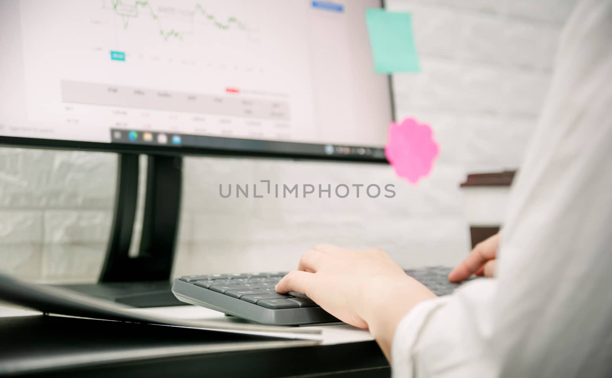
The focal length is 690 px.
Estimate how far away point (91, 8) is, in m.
0.587
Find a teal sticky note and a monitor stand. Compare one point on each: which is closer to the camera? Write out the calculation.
Teal sticky note: pixel (391, 41), depth ~ 74.5 cm
Monitor stand: pixel (154, 238), depth ~ 65.6 cm
Depths: 65.6 < 74.5
Closer to the camera: monitor stand
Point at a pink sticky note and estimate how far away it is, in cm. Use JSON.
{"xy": [411, 149], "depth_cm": 87.3}
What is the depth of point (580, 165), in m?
0.339
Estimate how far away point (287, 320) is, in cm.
42.2
